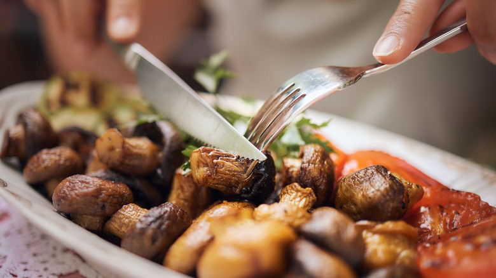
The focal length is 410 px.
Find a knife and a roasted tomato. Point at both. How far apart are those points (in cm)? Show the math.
Knife: pixel (184, 104), depth ≈ 20.7 cm
Roasted tomato: pixel (383, 160), depth ≈ 22.2 cm
Difference across the image ≈ 11.1 cm
Depth difference = 22.2 − 20.7 = 1.5 cm
Straight-line distance = √(difference across the image² + depth difference²) = √(11.1² + 1.5²) = 11.2 cm
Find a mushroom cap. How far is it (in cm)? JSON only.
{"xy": [90, 196], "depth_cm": 16.4}
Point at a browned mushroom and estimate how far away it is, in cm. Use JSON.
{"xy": [201, 236], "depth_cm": 14.7}
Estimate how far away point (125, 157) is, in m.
0.186
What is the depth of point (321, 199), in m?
0.176
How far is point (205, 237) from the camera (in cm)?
14.7
